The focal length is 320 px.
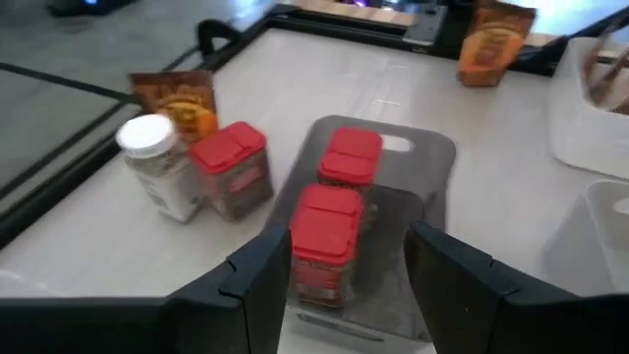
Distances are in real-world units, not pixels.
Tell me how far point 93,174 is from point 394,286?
14.80 inches

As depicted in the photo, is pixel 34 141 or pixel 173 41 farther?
pixel 173 41

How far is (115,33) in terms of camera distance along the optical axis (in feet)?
9.557

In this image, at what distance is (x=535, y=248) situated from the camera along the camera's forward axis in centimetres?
31.6

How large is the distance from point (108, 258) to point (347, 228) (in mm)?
245

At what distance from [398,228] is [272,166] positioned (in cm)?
16.6

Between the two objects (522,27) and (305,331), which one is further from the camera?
(522,27)

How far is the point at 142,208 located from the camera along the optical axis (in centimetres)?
35.2

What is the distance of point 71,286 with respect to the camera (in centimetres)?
29.1

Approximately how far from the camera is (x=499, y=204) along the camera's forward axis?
355 millimetres

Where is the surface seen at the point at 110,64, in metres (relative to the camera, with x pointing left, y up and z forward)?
(1.648, 0.922, 2.509)

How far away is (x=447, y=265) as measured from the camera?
76 mm

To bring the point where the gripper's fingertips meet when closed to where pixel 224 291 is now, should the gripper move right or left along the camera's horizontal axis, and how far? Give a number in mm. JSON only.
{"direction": "left", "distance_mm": 28}

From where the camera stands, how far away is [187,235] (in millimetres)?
328

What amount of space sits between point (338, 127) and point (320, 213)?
127 mm

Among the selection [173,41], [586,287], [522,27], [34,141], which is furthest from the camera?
[173,41]

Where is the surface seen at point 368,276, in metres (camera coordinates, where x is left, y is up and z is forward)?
(-0.047, -0.090, 0.297)

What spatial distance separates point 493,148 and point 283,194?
12.24 inches

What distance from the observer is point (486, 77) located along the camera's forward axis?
0.517 meters

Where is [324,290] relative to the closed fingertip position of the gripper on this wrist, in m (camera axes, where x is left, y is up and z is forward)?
(0.004, -0.068, 0.142)

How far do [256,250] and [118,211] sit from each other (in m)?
0.340

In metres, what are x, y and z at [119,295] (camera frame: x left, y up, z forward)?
(0.179, -0.104, 0.286)

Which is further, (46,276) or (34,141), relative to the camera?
(34,141)

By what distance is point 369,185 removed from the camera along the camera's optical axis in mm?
274

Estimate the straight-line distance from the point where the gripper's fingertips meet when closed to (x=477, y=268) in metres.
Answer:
0.048

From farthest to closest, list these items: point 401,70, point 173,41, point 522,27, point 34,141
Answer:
point 173,41, point 34,141, point 401,70, point 522,27

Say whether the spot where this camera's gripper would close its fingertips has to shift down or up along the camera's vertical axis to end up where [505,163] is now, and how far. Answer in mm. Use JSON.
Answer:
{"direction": "up", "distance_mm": 40}
